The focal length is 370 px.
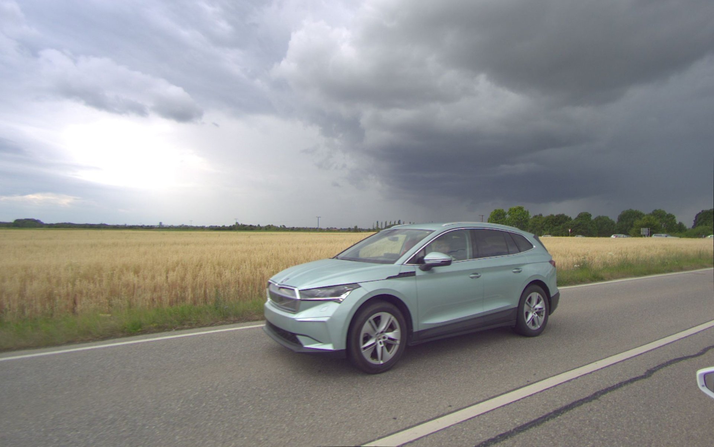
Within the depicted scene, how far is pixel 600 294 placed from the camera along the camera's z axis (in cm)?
878

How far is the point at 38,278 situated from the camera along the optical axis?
6.67 metres

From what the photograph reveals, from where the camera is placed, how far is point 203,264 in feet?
27.4

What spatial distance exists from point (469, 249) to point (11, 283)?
23.8ft

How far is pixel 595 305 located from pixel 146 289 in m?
8.97

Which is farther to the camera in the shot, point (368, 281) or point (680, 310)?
point (680, 310)

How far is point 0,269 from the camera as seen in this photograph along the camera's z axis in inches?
265

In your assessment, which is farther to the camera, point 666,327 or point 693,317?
point 693,317

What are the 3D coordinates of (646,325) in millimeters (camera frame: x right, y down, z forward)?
(4631, 1535, 5924)

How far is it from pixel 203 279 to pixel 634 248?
20282 mm

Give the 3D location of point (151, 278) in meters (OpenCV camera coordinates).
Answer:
(-4.18, 1.01, 7.36)

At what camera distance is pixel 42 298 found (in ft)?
20.8

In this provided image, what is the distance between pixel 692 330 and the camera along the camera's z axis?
5498mm

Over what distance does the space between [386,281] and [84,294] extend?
5900 millimetres

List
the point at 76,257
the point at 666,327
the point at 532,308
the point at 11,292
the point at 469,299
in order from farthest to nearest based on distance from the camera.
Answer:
1. the point at 76,257
2. the point at 11,292
3. the point at 666,327
4. the point at 532,308
5. the point at 469,299

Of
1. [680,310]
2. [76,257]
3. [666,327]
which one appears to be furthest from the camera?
[76,257]

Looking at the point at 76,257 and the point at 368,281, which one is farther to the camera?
the point at 76,257

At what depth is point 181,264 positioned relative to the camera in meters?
8.38

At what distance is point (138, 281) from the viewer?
6879 mm

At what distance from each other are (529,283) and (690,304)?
477 centimetres

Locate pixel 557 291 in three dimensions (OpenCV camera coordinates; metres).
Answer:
(3.13, 0.99, 5.79)

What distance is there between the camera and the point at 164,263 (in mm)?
7943

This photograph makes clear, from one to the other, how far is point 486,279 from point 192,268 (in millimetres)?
6452
